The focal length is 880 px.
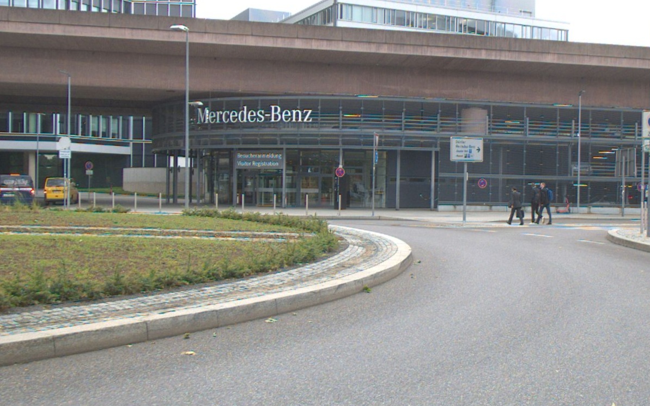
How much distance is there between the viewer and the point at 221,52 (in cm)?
6054

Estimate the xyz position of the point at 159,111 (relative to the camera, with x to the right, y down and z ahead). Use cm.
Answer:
(-1250, -662, 6813)

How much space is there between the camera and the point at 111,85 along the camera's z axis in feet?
201

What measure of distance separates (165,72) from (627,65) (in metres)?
33.1

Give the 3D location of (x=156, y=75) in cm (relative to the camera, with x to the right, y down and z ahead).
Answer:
(-1160, -839, 6182)

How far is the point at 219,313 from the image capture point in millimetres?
8942

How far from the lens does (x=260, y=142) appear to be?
197ft

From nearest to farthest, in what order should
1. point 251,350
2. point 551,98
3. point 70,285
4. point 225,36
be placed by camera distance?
point 251,350, point 70,285, point 225,36, point 551,98

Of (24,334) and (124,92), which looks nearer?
(24,334)

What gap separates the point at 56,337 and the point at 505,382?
377cm

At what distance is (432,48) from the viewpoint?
199 ft

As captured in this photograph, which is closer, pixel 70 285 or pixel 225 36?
pixel 70 285

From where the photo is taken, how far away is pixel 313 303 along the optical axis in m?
10.4

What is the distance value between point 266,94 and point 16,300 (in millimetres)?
54674

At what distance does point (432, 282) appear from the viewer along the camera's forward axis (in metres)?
13.5

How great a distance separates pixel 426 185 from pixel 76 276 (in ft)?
175

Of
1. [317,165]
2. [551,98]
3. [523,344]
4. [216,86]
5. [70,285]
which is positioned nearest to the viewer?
[523,344]

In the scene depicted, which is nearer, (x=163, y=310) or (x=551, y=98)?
(x=163, y=310)

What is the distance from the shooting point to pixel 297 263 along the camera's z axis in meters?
13.7

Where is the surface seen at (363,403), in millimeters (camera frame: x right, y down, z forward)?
(279, 1374, 6312)

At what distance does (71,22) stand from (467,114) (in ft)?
93.2

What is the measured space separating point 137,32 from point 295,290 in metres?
49.6

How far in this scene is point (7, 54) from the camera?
60537 mm
